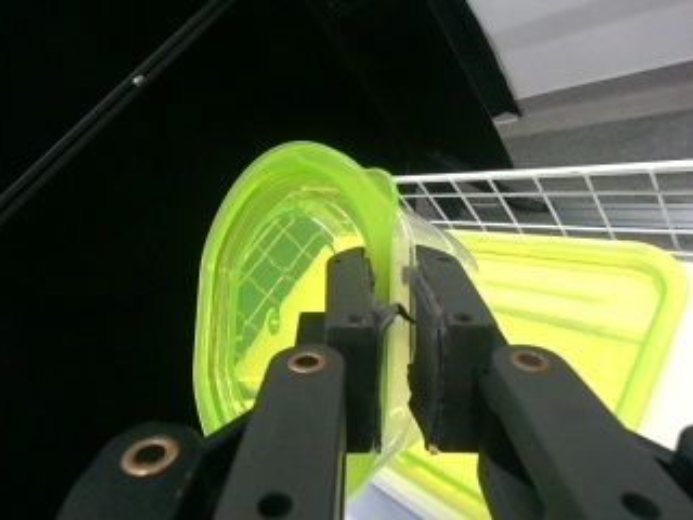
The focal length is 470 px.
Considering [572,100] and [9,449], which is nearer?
[9,449]

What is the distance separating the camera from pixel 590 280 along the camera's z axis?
179 mm

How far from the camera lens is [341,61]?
1283mm

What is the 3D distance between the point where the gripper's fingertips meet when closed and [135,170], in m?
1.09

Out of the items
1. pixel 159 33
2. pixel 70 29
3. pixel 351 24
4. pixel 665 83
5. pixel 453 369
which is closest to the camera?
pixel 453 369

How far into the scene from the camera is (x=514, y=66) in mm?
1811

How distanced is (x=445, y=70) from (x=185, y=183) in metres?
0.67

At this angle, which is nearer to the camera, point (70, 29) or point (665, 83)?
point (70, 29)

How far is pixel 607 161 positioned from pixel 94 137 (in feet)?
4.80

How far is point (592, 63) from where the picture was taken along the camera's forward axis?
63.44 inches

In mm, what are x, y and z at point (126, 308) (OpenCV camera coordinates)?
(-518, 115, 1107)

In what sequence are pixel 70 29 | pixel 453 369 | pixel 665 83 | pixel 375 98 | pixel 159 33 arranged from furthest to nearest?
1. pixel 665 83
2. pixel 375 98
3. pixel 159 33
4. pixel 70 29
5. pixel 453 369

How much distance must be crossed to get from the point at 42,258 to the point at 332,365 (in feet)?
3.67

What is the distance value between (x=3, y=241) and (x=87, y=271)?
0.547ft

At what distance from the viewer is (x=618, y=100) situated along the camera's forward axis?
5.355ft

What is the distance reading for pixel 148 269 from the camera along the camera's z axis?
3.670 feet

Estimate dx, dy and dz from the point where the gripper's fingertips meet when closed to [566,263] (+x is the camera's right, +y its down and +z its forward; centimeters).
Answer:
(7.9, -0.5, 7.6)

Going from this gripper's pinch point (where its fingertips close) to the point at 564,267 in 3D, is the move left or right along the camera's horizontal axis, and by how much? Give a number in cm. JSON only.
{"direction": "right", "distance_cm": 7.8}

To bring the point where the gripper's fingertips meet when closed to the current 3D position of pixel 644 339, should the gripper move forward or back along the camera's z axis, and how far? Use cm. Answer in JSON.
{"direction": "forward", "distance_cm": 3.4}

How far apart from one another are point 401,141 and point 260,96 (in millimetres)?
410

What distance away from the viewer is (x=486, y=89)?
1.92 meters

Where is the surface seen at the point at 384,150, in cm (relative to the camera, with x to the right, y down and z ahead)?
(11.2, -32.4, 139.8)

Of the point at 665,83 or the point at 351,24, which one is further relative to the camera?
the point at 665,83

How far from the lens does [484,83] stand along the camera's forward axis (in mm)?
1903

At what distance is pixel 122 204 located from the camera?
41.81 inches

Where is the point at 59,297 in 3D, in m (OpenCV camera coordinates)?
(-0.627, 0.083, 1.025)

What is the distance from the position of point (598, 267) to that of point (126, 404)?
1.20 metres
